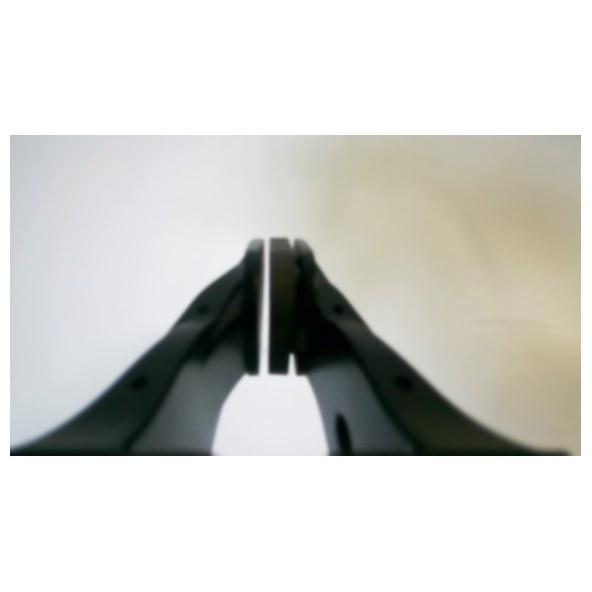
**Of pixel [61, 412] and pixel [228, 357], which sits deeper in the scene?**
pixel [61, 412]

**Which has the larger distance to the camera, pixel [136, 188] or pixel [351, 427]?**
pixel [136, 188]

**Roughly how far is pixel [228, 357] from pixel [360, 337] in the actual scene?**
3.7 centimetres

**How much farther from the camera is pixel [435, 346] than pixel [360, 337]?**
9.3 centimetres

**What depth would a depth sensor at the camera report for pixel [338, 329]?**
7.9 centimetres

